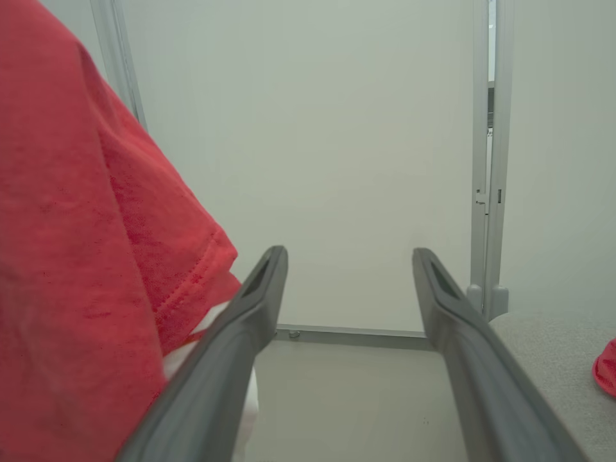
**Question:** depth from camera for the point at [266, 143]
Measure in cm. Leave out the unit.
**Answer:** 91.4

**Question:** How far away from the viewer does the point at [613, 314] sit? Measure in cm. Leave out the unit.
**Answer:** 42.5

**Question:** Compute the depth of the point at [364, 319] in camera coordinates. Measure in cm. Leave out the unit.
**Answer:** 96.8

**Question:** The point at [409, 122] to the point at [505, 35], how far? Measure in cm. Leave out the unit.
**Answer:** 27.7

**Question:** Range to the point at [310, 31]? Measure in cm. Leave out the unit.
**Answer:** 79.0

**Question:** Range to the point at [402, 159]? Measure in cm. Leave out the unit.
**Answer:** 80.1

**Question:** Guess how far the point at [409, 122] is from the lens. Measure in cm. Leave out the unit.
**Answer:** 77.0

